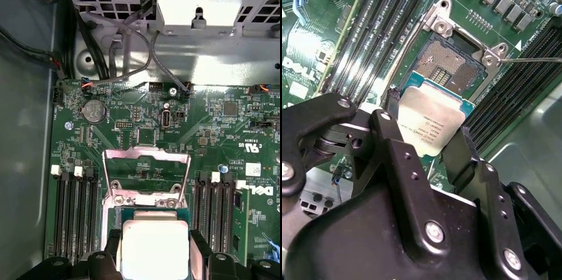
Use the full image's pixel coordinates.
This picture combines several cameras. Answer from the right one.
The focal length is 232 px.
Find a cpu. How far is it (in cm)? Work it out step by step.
Location: (439, 132)
Edges: (399, 102), (454, 134)
Size in pixels = √((454 - 399)² + (134 - 102)²) = 64 px
Real size ≈ 4.2 cm
Depth = focal length × real size / size in pixels = 232 × 4.2 / 64 = 15.2 cm
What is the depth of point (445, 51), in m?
0.176
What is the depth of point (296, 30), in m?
0.167
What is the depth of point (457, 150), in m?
0.145
